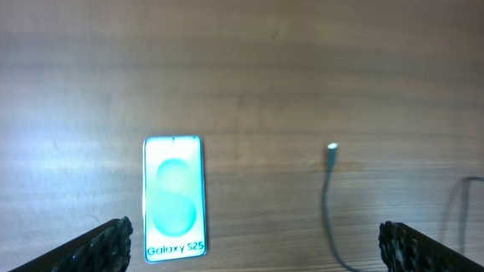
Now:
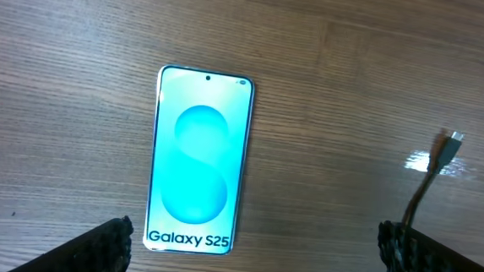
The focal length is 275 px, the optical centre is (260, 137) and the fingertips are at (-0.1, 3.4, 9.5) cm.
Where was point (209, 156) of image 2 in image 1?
[180, 189]
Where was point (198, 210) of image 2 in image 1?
[178, 226]
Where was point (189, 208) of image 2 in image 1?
[172, 226]
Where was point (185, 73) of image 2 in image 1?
[158, 141]
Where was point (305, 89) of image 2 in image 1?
[233, 138]
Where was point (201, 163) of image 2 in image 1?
[176, 194]
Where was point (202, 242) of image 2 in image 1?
[185, 248]
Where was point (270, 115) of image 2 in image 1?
[215, 157]
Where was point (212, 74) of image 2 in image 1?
[175, 138]
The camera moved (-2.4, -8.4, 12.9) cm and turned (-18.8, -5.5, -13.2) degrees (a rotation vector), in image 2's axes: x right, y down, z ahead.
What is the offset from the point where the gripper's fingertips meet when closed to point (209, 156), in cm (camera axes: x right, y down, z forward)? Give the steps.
Same point in image 1: (180, 189)
Lens distortion: small
Corrected for the turn = (180, 189) rotated by (18.8, 5.5, 13.2) degrees = (209, 82)
Parallax in y = 82 - 156 = -74 px
Pixels from centre = 82 - 137 = -55 px
Depth = (focal length × move down - pixels from centre × move ahead) / parallax = (275 × (-8.4) - (-55) × 12.9) / (-74) = (-2310 - (-709.5)) / (-74) = -1600.5 / (-74) = 21.6 cm
Right of the camera = (x - centre x) × depth / focal length = (209 - 260) × 21.6 / 275 = -4.0 cm
Down from the camera = (y - centre y) × depth / focal length = (156 - 137) × 21.6 / 275 = 1.5 cm
From the fingertips = (right, down, depth) - fingertips = (-4.0, 1.5, 21.6) - (-0.1, 3.4, 9.5) = (-3.9, -1.9, 12.1) cm
Is that point where the fingertips would close? no
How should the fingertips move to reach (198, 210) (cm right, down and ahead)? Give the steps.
Same point in image 1: (178, 226)
Lens distortion: small
Corrected for the turn = (178, 226) rotated by (18.8, 5.5, 13.2) degrees = (202, 116)
Parallax in y = 116 - 210 = -94 px
Pixels from centre = 116 - 137 = -21 px
Depth = (focal length × move down - pixels from centre × move ahead) / parallax = (275 × (-8.4) - (-21) × 12.9) / (-94) = (-2310 - (-270.9)) / (-94) = -2039.1 / (-94) = 21.7 cm
Right of the camera = (x - centre x) × depth / focal length = (198 - 260) × 21.7 / 275 = -4.9 cm
Down from the camera = (y - centre y) × depth / focal length = (210 - 137) × 21.7 / 275 = 5.8 cm
From the fingertips = (right, down, depth) - fingertips = (-4.9, 5.8, 21.7) - (-0.1, 3.4, 9.5) = (-4.8, 2.4, 12.2) cm
Is that point where the fingertips would close? no
